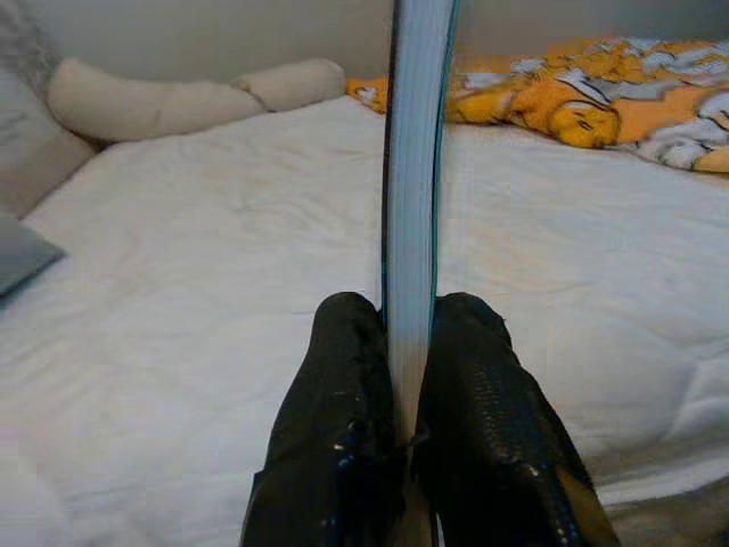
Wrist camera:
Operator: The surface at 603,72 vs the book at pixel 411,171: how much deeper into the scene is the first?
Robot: 0.964m
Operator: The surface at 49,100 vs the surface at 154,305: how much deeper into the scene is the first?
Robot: 0.603m
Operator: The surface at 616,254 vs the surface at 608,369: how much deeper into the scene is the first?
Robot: 0.095m
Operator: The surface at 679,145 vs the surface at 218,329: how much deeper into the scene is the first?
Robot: 0.151m
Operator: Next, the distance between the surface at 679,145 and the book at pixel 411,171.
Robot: 0.688m
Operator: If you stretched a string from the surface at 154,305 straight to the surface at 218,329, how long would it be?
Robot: 0.102m
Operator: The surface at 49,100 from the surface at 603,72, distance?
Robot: 1.292m
